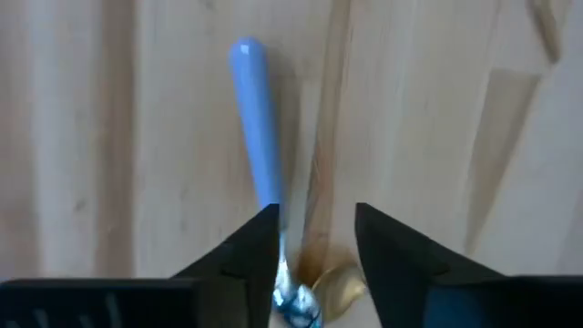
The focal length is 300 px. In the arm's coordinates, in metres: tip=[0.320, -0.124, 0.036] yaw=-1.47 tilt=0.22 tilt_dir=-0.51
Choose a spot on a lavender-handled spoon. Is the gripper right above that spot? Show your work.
Lavender-handled spoon: pixel (257, 128)
Going straight down, the gripper lands at: (302, 189)
Error right in the picture ≈ -0.023 m
Error up in the picture ≈ 0.032 m
Picture right, in the arm's axes = (cos(yaw), sin(yaw)) = (cos(-1.47), sin(-1.47)) = (0.101, -0.995)
Picture up, in the arm's axes = (-sin(yaw), cos(yaw)) = (0.995, 0.101)
Move = error right × picture right + error up × picture up = -0.023 × (0.101, -0.995) + 0.032 × (0.995, 0.101) = (0.030, 0.026) m
New position = tip + move = (0.320, -0.124) + (0.030, 0.026) = (0.350, -0.098) m
Distance to move = √(0.030² + 0.026²) = 0.040 m
Lined up (within 0.02 m)? 0.040 ≥ 0.02, so no
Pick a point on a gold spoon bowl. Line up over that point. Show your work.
Gold spoon bowl: pixel (339, 287)
Going straight down, the gripper lands at: (302, 189)
Error right in the picture ≈ 0.023 m
Error up in the picture ≈ -0.060 m
Picture right, in the arm's axes = (cos(yaw), sin(yaw)) = (cos(-1.47), sin(-1.47)) = (0.101, -0.995)
Picture up, in the arm's axes = (-sin(yaw), cos(yaw)) = (0.995, 0.101)
Move = error right × picture right + error up × picture up = 0.023 × (0.101, -0.995) + (-0.060) × (0.995, 0.101) = (-0.057, -0.029) m
New position = tip + move = (0.320, -0.124) + (-0.057, -0.029) = (0.263, -0.153) m
Distance to move = √((-0.057)² + (-0.029)²) = 0.064 m
Lined up before moving (within 0.02 m)? 0.064 ≥ 0.02, so no
